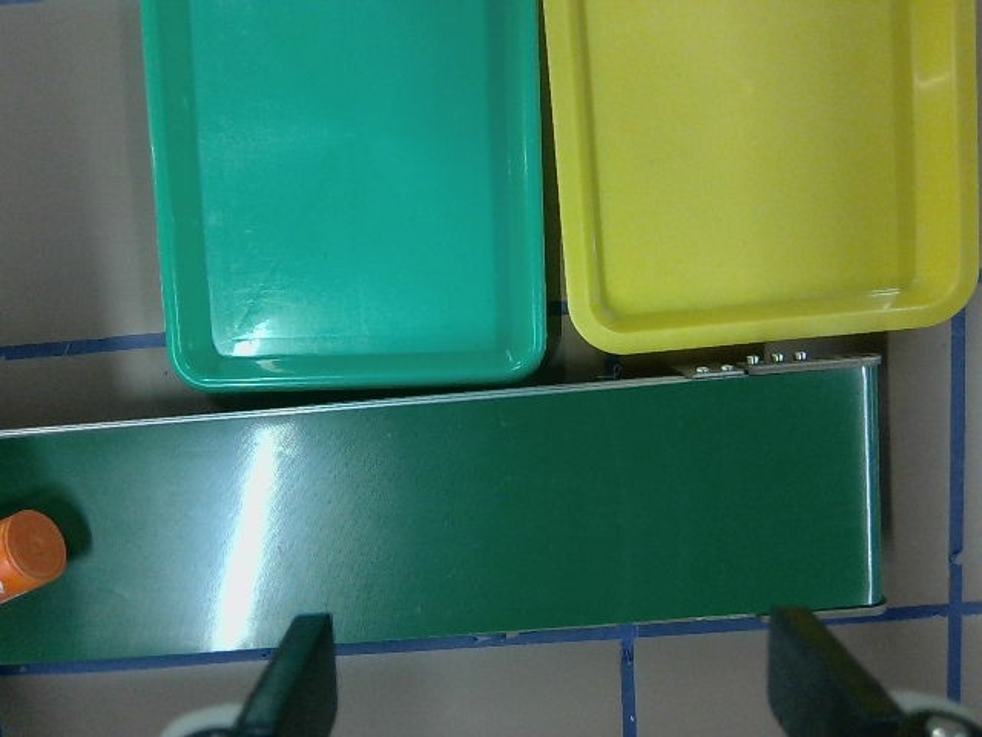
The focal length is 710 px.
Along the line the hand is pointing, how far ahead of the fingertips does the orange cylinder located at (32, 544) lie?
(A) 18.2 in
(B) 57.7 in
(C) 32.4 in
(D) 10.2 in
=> D
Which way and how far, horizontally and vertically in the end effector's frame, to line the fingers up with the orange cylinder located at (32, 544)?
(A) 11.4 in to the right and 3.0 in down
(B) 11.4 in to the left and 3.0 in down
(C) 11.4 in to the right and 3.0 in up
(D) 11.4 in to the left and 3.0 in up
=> B
